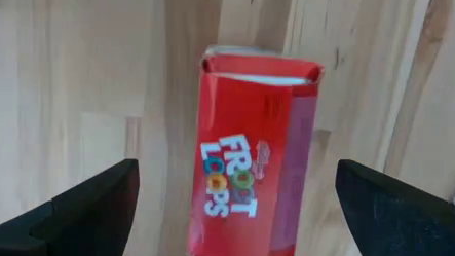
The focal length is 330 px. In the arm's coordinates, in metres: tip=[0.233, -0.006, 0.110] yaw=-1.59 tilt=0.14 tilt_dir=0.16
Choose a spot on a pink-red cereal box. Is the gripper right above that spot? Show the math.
Pink-red cereal box: pixel (252, 172)
Where the gripper would land: (242, 175)
Gap right in the image ~ 0.003 m
Gap up in the image ~ 0.002 m
Image right, in the arm's axes = (cos(yaw), sin(yaw)) = (cos(-1.59), sin(-1.59)) = (-0.019, -1.000)
Image up, in the arm's axes = (-sin(yaw), cos(yaw)) = (1.000, -0.019)
Move = gap right * image right + gap up * image up = 0.003 * (-0.019, -1.000) + 0.002 * (1.000, -0.019) = (0.002, -0.003) m
Target = tip + move = (0.233, -0.006) + (0.002, -0.003) = (0.235, -0.009) m
Length of the move = sqrt(0.002**2 + (-0.003)**2) = 0.004 m
Lined up (within 0.02 m)? 0.004 < 0.02, so yes
